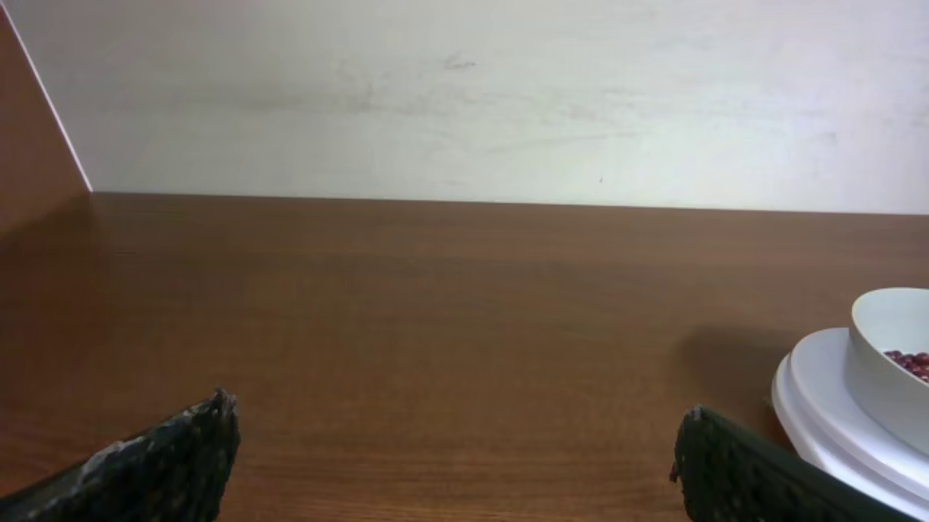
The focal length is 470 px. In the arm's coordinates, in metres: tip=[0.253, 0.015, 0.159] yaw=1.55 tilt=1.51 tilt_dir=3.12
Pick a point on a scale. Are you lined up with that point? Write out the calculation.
Scale: at (813, 412)
Going straight down, the gripper lands: below the image
Error right in the image ≈ 0.205 m
Error up in the image ≈ 0.129 m
Image right, in the arm's axes = (cos(yaw), sin(yaw)) = (cos(1.55), sin(1.55)) = (0.021, 1.000)
Image up, in the arm's axes = (-sin(yaw), cos(yaw)) = (-1.000, 0.021)
Move = error right * image right + error up * image up = 0.205 * (0.021, 1.000) + 0.129 * (-1.000, 0.021) = (-0.125, 0.208) m
Target = tip + move = (0.253, 0.015) + (-0.125, 0.208) = (0.128, 0.223) m
Distance to move = sqrt((-0.125)^2 + 0.208^2) = 0.243 m
Lined up (within 0.02 m)? 0.243 >= 0.02, so no
